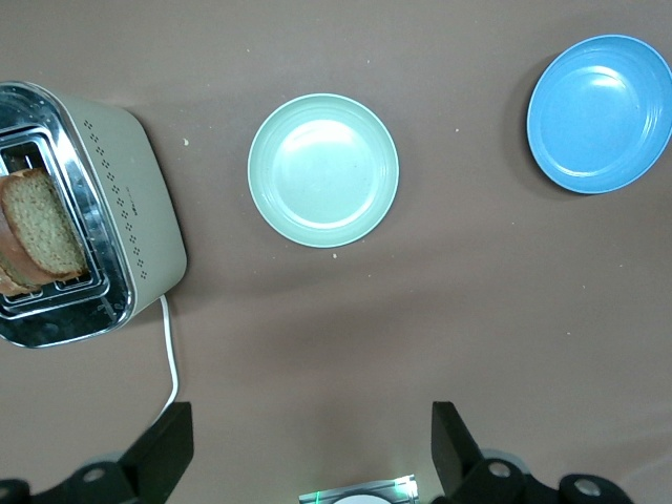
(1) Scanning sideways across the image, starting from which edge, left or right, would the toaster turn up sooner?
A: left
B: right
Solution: A
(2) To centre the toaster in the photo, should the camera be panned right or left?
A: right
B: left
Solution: B
